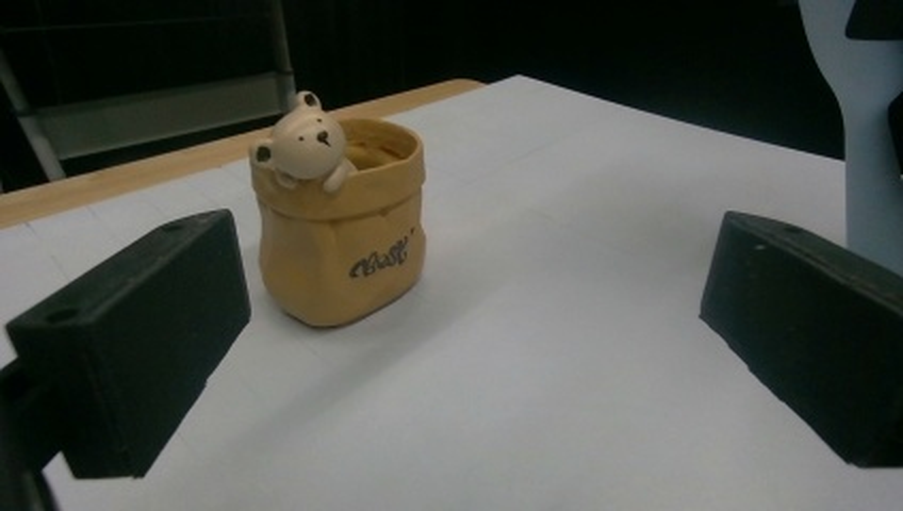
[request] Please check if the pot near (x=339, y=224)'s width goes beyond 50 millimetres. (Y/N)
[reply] Y
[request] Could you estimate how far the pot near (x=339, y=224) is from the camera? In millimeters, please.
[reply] 193 millimetres
